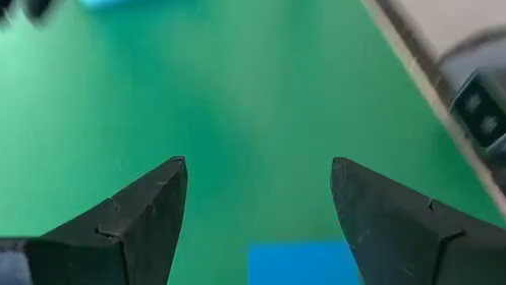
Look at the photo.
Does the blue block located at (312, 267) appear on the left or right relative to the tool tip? right
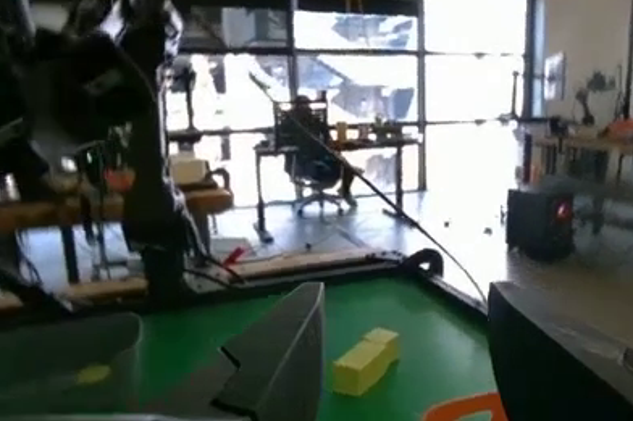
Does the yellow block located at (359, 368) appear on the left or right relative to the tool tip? left
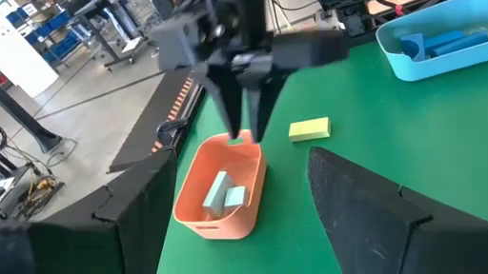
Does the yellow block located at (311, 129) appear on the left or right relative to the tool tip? right
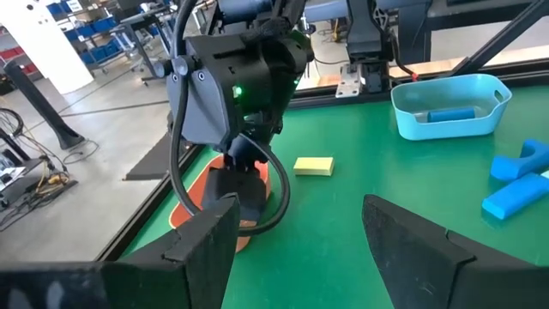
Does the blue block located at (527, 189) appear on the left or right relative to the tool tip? right
